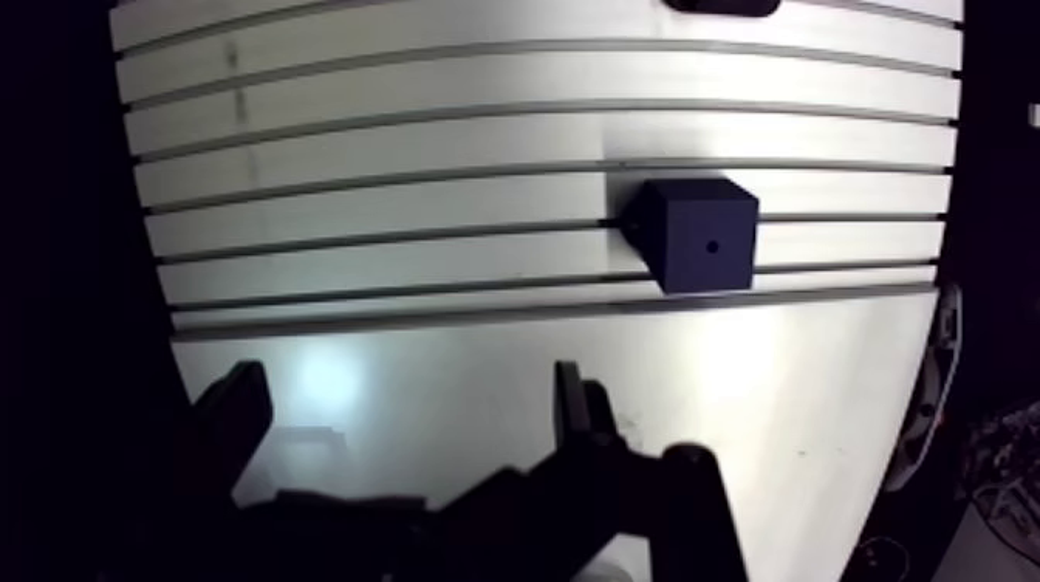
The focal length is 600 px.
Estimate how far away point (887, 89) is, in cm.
44.0
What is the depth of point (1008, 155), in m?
1.286
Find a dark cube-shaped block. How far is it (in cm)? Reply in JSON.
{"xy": [687, 225], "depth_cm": 42.2}
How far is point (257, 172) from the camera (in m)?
0.462
